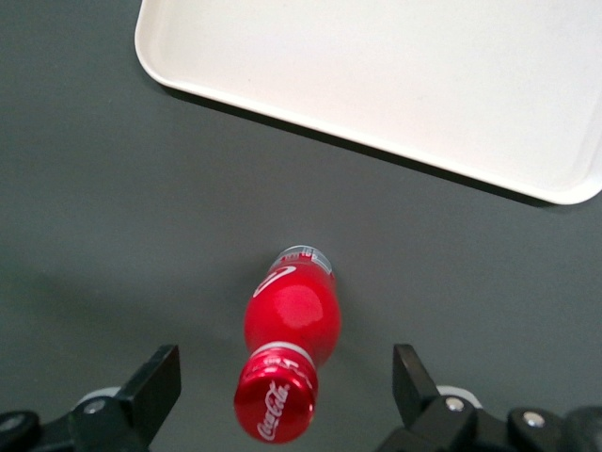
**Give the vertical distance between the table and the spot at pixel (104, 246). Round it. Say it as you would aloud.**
Zero centimetres

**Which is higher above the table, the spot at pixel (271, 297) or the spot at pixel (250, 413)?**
The spot at pixel (250, 413)

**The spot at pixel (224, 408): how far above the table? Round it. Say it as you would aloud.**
Zero centimetres

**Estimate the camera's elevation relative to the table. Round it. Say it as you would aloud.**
Thirty centimetres

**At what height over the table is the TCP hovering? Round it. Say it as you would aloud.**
Fifteen centimetres

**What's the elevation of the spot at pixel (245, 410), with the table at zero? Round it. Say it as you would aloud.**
Eighteen centimetres

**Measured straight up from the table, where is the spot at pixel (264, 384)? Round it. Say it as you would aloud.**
Eighteen centimetres

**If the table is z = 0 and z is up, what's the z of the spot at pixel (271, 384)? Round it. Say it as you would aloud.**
Eighteen centimetres

